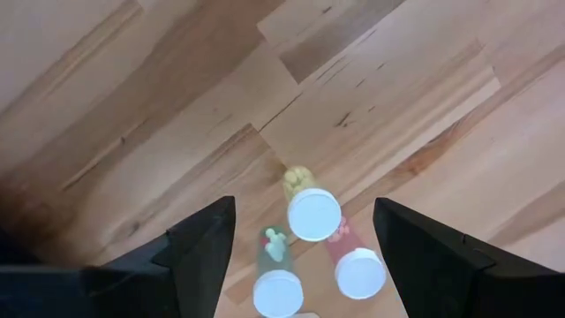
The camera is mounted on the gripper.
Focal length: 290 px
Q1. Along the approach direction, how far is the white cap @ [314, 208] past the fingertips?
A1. The white cap @ [314, 208] is 3.2 cm ahead.

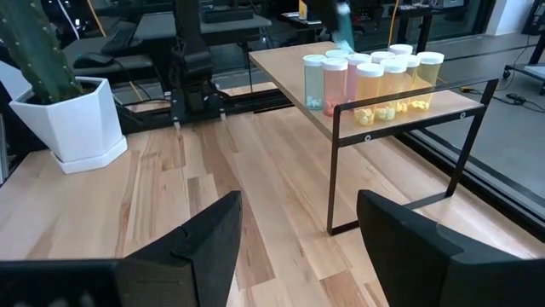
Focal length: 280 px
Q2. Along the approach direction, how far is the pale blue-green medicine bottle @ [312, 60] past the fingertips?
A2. The pale blue-green medicine bottle @ [312, 60] is 23.2 cm ahead.

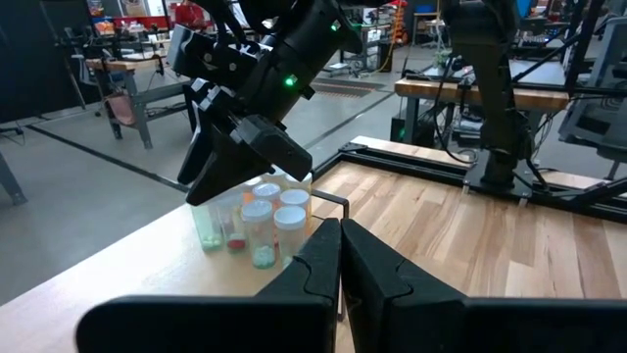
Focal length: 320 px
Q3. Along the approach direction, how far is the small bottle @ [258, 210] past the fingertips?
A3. The small bottle @ [258, 210] is 14.9 cm ahead.

